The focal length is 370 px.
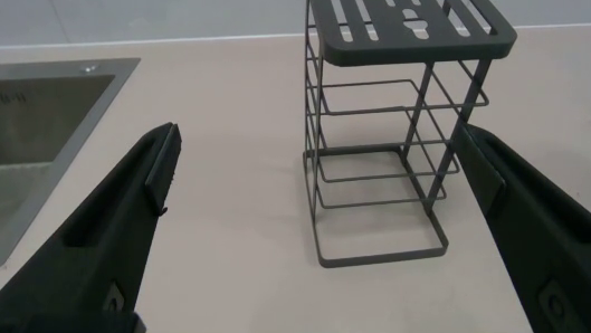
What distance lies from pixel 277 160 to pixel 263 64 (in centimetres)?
23.2

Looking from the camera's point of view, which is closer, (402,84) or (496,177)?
(496,177)

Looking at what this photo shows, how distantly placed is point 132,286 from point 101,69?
1.995ft

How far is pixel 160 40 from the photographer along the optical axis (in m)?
0.673

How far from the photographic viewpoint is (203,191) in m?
0.393

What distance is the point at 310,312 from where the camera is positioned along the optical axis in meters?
0.293

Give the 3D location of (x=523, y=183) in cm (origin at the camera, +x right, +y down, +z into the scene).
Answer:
(6.2, 0.5, 9.9)

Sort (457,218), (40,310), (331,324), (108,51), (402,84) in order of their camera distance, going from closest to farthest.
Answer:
(40,310) < (331,324) < (457,218) < (402,84) < (108,51)

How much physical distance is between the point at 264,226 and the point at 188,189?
100 millimetres

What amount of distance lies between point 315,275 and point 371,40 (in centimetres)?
20.4

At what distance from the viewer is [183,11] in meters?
0.654

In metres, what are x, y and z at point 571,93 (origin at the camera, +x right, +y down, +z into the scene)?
(0.381, -0.101, 0.501)

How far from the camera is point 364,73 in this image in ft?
1.829

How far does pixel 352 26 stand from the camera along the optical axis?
0.682ft

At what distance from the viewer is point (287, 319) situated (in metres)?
0.290

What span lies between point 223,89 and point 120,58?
8.77 inches

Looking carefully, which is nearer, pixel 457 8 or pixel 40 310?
pixel 40 310

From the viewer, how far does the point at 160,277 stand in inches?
12.62

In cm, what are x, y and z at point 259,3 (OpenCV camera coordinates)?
(-6.5, -29.1, 65.0)

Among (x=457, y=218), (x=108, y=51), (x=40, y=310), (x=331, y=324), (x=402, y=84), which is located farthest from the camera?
(x=108, y=51)

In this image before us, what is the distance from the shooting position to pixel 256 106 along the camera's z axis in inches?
19.85

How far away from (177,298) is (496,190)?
277 mm

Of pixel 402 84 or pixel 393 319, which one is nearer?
pixel 393 319
